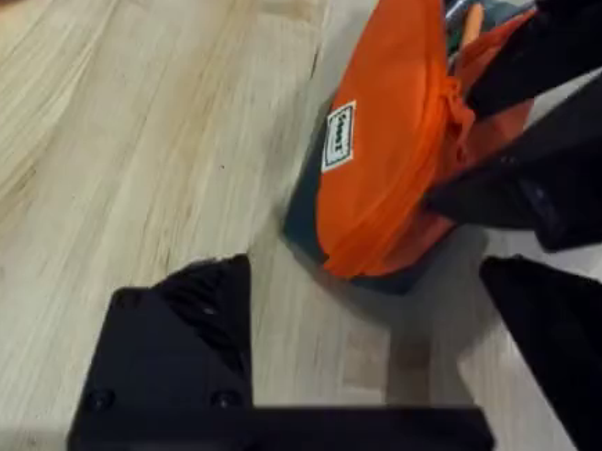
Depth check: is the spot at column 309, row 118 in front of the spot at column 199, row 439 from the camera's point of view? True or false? False.
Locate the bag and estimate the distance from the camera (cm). column 381, row 157, 23.8 centimetres
